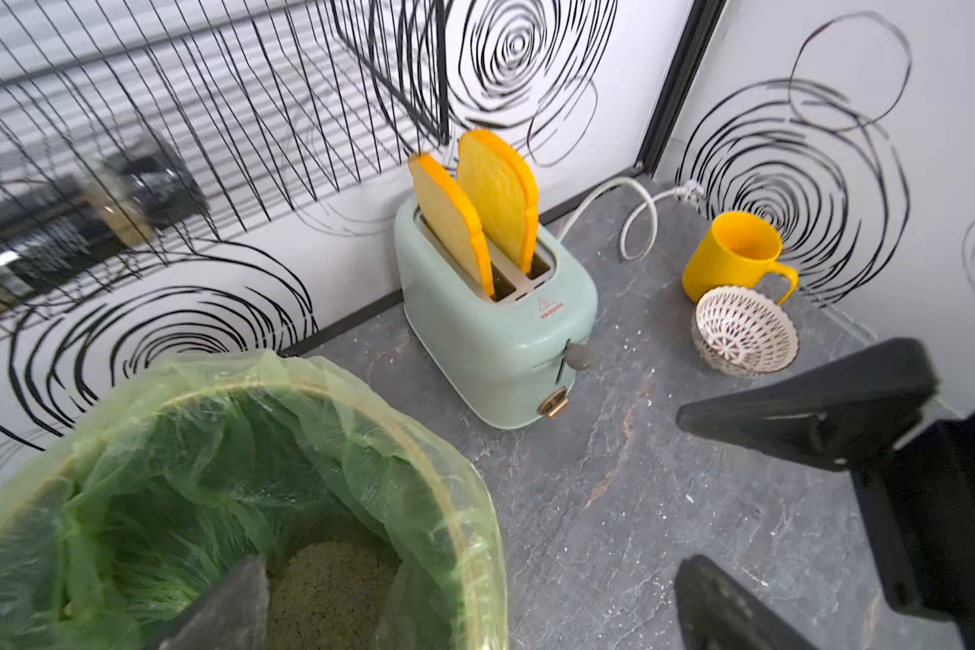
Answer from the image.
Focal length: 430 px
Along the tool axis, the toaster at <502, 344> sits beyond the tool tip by 25.7 centimeters.
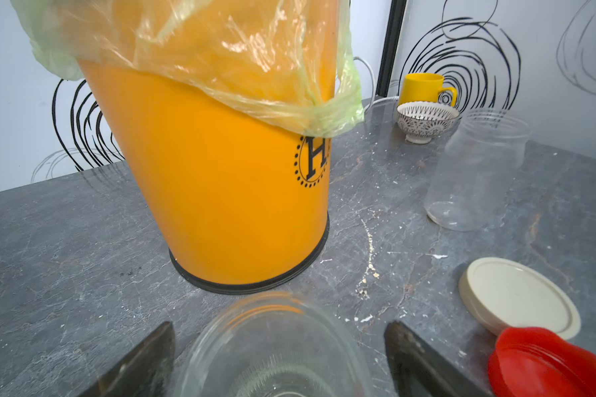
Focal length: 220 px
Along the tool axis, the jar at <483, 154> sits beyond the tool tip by 17.0 centimeters.
